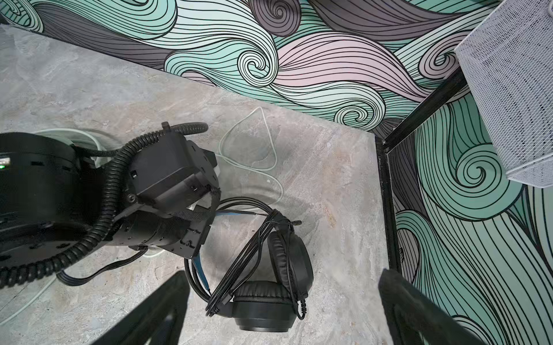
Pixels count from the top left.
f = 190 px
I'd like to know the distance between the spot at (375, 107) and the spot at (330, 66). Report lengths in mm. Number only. 188
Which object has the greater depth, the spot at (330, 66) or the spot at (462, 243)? spot at (330, 66)
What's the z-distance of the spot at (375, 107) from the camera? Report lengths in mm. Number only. 590
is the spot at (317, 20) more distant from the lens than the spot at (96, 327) Yes
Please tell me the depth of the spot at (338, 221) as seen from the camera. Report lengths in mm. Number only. 479
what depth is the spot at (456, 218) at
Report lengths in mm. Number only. 410
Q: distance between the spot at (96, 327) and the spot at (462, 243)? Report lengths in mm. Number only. 663
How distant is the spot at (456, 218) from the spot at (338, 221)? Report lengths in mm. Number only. 241
